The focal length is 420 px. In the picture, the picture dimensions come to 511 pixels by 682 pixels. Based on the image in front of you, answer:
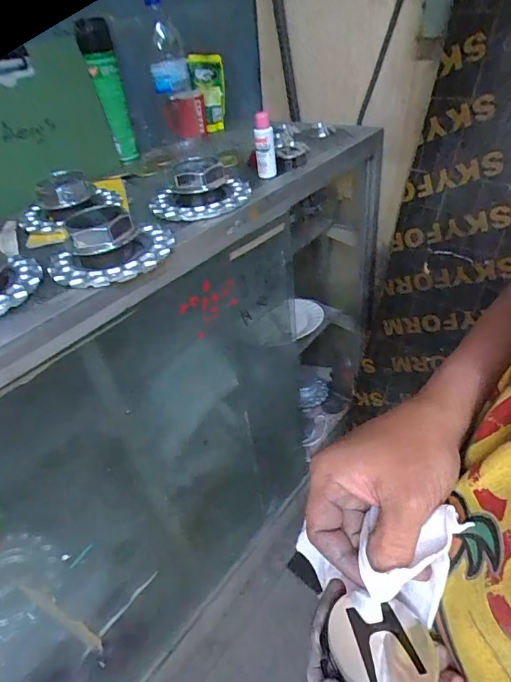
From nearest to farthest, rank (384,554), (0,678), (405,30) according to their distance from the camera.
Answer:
(384,554) < (0,678) < (405,30)

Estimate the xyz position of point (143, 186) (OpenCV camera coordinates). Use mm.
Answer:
(-216, -299, 806)

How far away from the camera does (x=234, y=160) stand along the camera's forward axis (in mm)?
818

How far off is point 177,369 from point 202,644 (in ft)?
2.641

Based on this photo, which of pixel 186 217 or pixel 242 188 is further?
pixel 242 188

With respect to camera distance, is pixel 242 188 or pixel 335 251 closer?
pixel 242 188

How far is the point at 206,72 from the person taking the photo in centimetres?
91.7

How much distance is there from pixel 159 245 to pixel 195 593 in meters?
0.817

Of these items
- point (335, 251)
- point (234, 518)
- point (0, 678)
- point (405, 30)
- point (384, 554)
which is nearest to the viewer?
point (384, 554)

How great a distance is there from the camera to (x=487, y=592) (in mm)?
211

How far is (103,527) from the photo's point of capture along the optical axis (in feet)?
2.138

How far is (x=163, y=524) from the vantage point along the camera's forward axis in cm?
77.8

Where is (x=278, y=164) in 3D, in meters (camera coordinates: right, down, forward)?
(0.041, -0.315, 0.743)

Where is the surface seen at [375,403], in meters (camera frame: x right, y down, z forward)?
(0.316, 0.164, 1.095)

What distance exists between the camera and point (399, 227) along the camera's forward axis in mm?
894

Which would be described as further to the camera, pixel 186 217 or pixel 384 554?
pixel 186 217

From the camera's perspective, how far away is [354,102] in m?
1.068

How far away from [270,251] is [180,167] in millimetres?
202

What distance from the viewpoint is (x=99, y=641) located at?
74.5 cm

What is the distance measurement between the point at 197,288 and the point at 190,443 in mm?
316

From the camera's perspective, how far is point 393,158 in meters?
0.968

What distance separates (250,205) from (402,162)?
0.538 m

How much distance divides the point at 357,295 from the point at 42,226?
0.965 m
